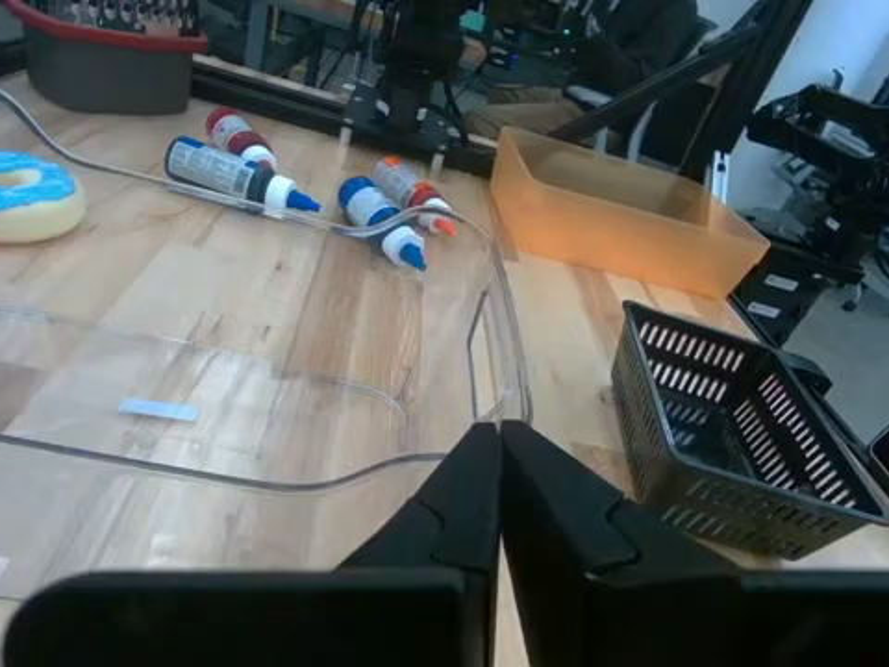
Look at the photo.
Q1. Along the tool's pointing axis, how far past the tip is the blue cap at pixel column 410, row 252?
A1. ~14.1 inches

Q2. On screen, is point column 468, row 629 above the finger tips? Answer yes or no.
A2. No

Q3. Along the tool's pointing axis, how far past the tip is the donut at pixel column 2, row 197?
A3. ~9.8 inches

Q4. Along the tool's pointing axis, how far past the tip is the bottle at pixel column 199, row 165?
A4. ~15.0 inches

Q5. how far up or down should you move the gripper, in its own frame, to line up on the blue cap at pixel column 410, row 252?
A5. Down: 1.6 inches

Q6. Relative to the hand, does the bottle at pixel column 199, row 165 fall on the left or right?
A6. Left

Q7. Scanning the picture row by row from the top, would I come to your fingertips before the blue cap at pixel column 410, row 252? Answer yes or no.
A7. No

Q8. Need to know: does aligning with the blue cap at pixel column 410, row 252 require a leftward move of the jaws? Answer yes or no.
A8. Yes

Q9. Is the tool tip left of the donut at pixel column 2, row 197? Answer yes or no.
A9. No

